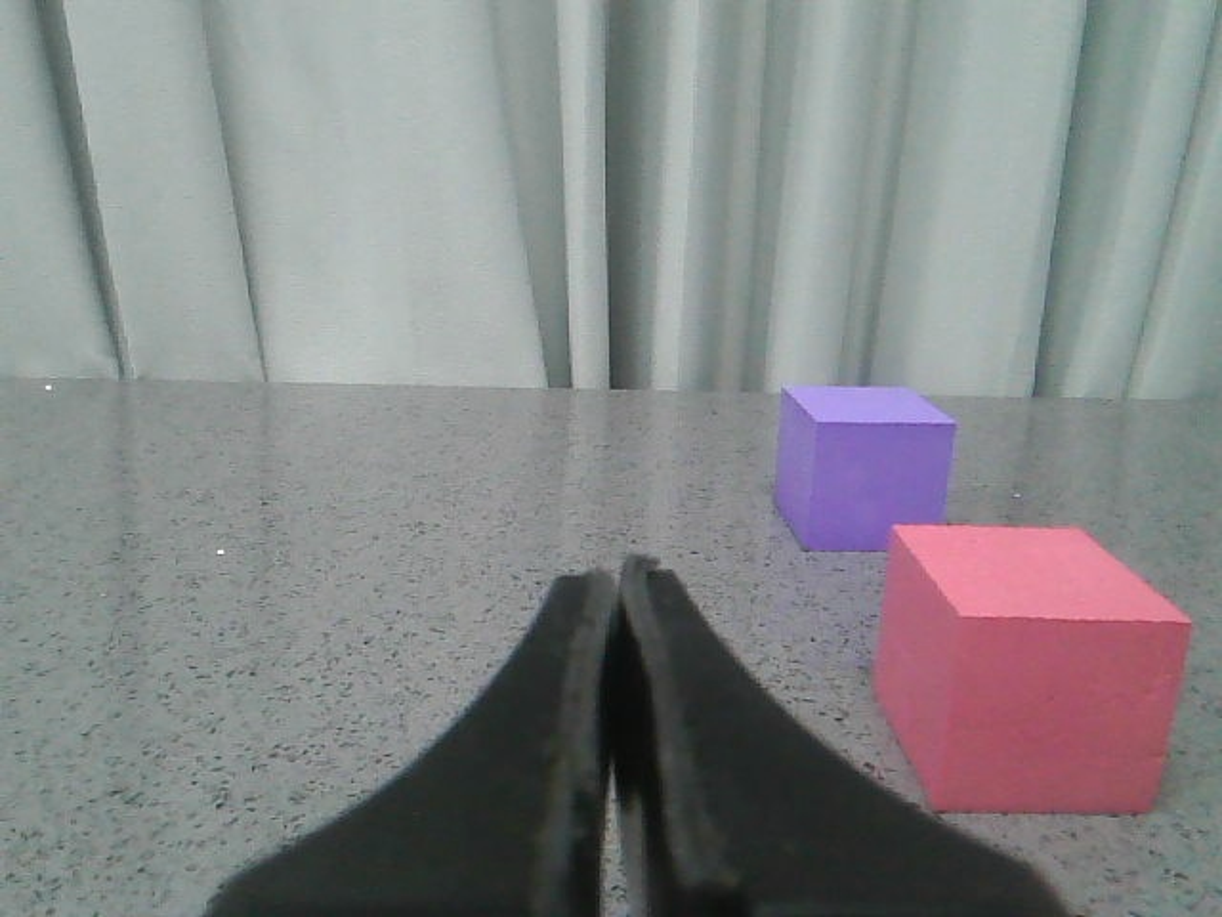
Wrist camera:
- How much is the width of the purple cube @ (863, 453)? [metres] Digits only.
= 0.078
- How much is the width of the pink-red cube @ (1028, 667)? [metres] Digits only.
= 0.085
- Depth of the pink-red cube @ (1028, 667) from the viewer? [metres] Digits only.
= 0.241
